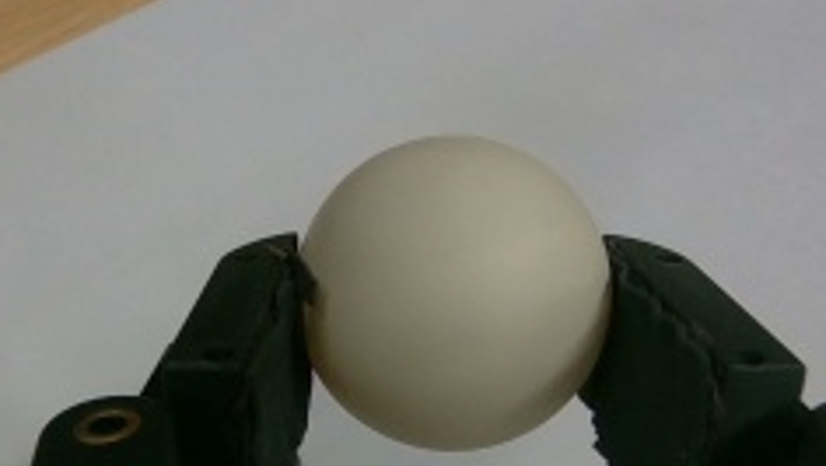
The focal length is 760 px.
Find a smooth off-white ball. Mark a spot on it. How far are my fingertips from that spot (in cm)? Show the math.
Where the fingertips would meet: at (442, 324), depth: about 11.4 cm
Smooth off-white ball: at (453, 250), depth: about 8.6 cm
Forward = object depth - fingertip depth = 8.6 - 11.4 = -2.8 cm
Right of the fingertips: about -0.1 cm
Down from the fingertips: about -1.0 cm
Distance = sqrt(forward^2 + right^2 + down^2) = sqrt((-2.8)^2 + (-0.1)^2 + (-1.0)^2) = 3.0 cm
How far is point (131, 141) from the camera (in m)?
0.303
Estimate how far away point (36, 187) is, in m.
0.291
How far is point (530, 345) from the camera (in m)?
0.088
